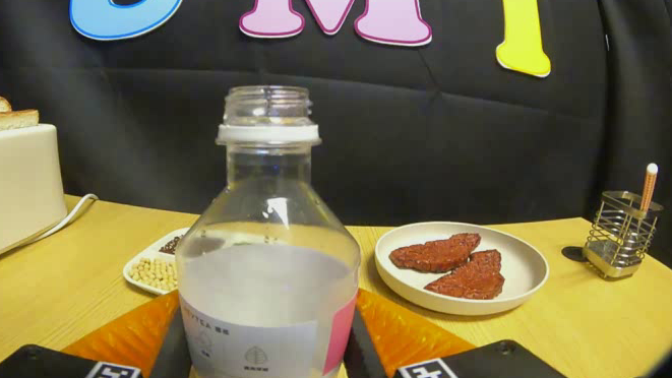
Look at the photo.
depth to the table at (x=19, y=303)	182 mm
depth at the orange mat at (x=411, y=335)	105 mm
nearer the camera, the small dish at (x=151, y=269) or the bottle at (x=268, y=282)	the bottle
